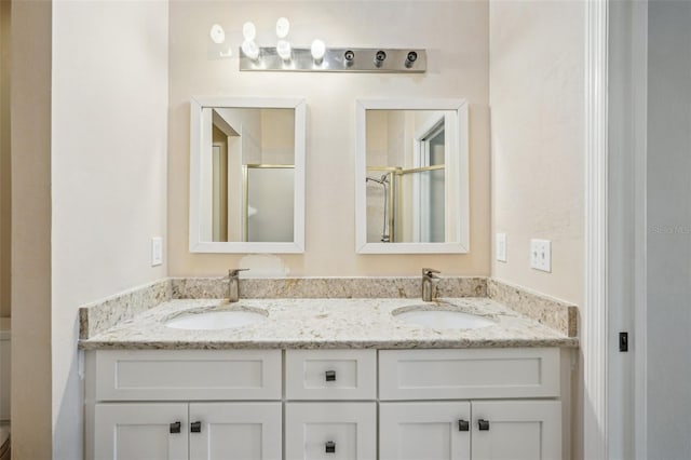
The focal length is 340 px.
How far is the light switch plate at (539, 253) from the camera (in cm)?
125.5
